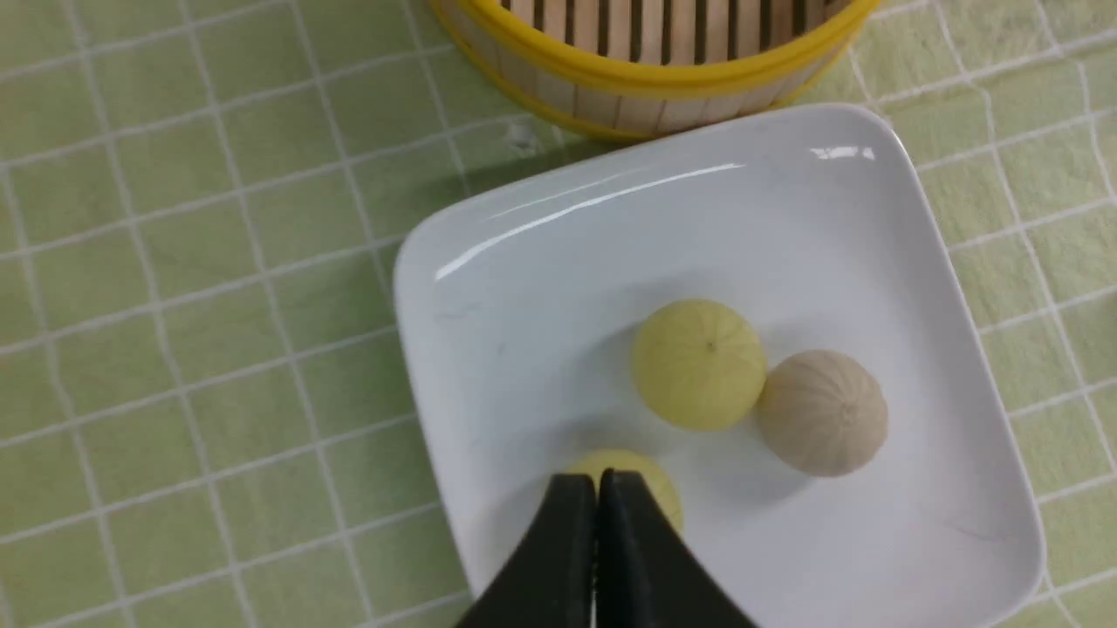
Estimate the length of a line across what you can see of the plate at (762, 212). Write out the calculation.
True span: about 23.8 cm
Opposite edges: (441, 490), (977, 338)
Apparent span = sqrt((977 - 441)^2 + (490 - 338)^2) = 557 px
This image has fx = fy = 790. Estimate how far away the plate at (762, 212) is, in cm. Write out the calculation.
Depth = focal length * true span / apparent span = 790 * 23.8 / 557 = 33.8 cm
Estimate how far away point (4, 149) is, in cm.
35.1
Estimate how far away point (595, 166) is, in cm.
34.3
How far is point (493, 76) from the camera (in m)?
0.352
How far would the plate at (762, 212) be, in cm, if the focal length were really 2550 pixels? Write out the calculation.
Depth = focal length * true span / apparent span = 2550 * 23.8 / 557 = 109.0 cm
